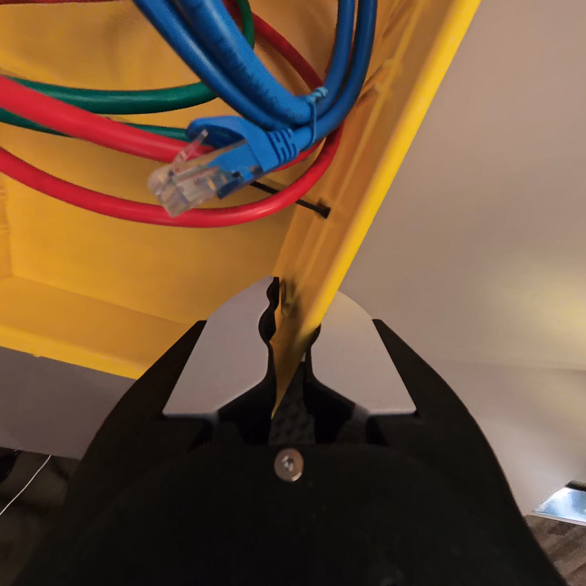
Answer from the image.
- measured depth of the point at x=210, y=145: 7.1 cm
